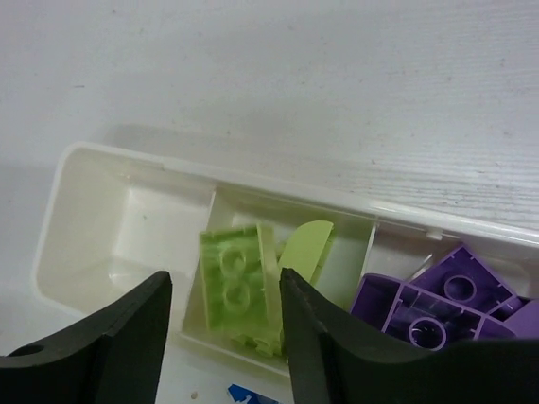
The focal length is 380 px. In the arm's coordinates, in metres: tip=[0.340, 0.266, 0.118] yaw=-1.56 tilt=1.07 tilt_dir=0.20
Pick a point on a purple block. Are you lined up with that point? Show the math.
Purple block: at (460, 278)
Where the gripper would land, going straight down: (259, 280)
Gap right in the image ≈ 0.094 m
Gap up in the image ≈ -0.001 m
Image right, in the arm's axes = (cos(yaw), sin(yaw)) = (cos(-1.56), sin(-1.56)) = (0.011, -1.000)
Image up, in the arm's axes = (-sin(yaw), cos(yaw)) = (1.000, 0.011)
Move = gap right × image right + gap up × image up = 0.094 × (0.011, -1.000) + (-0.001) × (1.000, 0.011) = (0.000, -0.094) m
Goal = tip + move = (0.340, 0.266) + (0.000, -0.094) = (0.340, 0.172) m
Length of the move = √(0.000² + (-0.094)²) = 0.094 m
Lined up (within 0.02 m)? 0.094 ≥ 0.02, so no
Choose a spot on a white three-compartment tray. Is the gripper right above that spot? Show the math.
White three-compartment tray: at (128, 213)
Where the gripper would land, going straight down: (259, 280)
Gap right in the image ≈ -0.108 m
Gap up in the image ≈ 0.051 m
Image right, in the arm's axes = (cos(yaw), sin(yaw)) = (cos(-1.56), sin(-1.56)) = (0.011, -1.000)
Image up, in the arm's axes = (-sin(yaw), cos(yaw)) = (1.000, 0.011)
Move = gap right × image right + gap up × image up = -0.108 × (0.011, -1.000) + 0.051 × (1.000, 0.011) = (0.050, 0.109) m
Goal = tip + move = (0.340, 0.266) + (0.050, 0.109) = (0.390, 0.375) m
Length of the move = √(0.050² + 0.109²) = 0.120 m
Lined up (within 0.02 m)? 0.120 ≥ 0.02, so no
